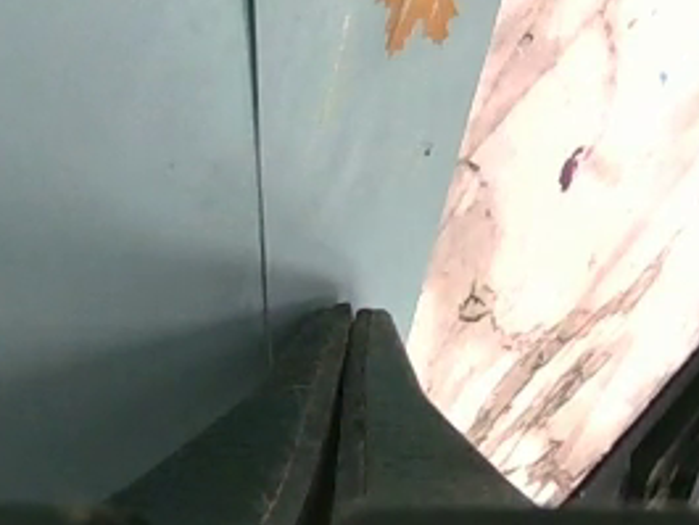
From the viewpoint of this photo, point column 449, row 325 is 190 mm away.
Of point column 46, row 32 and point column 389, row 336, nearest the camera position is point column 46, row 32.
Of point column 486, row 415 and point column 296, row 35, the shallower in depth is point column 296, row 35.
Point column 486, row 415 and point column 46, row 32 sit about 158 mm from each other.
